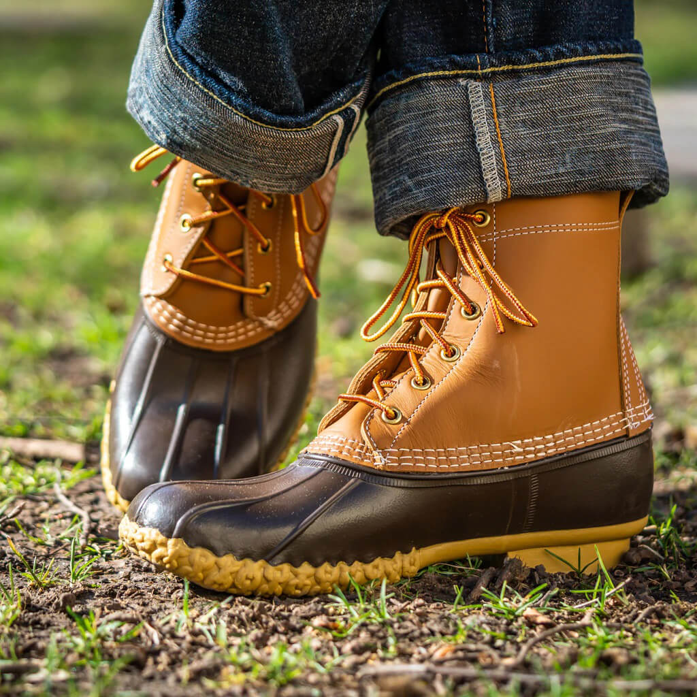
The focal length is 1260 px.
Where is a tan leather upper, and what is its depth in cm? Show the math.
Position in the image: (516, 362)
Endpoints: (382, 468), (621, 212)
Size in the image = √((621 - 382)² + (468 - 212)²) = 350 px
Physical size ≈ 19.2 cm
Distance = focal length · physical size / size in the image = 1260 · 19.2 / 350 = 69.1 cm
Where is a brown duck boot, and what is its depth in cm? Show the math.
Position in the image: (451, 423)
Endpoints: (204, 585), (618, 305)
Size in the image = √((618 - 204)² + (585 - 305)²) = 500 px
Physical size ≈ 27.4 cm
Distance = focal length · physical size / size in the image = 1260 · 27.4 / 500 = 69.0 cm
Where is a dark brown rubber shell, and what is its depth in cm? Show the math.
Position in the image: (399, 506)
Endpoints: (132, 519), (650, 486)
Size in the image = √((650 - 132)² + (519 - 486)²) = 519 px
Physical size ≈ 28.0 cm
Distance = focal length · physical size / size in the image = 1260 · 28.0 / 519 = 68.0 cm
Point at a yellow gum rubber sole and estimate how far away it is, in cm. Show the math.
Position in the image: (374, 570)
Endpoints: (135, 553), (629, 545)
Size in the image = √((629 - 135)² + (553 - 545)²) = 494 px
Physical size ≈ 26.3 cm
Distance = focal length · physical size / size in the image = 1260 · 26.3 / 494 = 67.1 cm
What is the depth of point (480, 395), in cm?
68.6
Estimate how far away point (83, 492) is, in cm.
81.8
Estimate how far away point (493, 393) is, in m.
0.686
